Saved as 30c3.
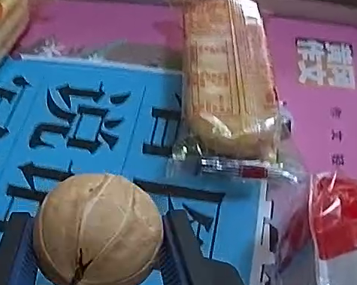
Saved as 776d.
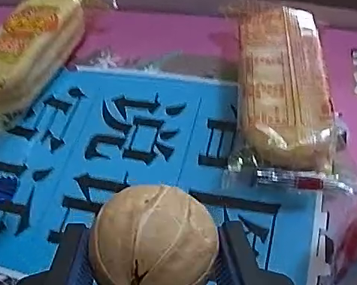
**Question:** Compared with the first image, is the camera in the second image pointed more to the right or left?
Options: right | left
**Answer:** left

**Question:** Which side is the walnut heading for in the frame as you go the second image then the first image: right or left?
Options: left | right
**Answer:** left

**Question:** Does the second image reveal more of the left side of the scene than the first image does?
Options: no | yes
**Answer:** yes

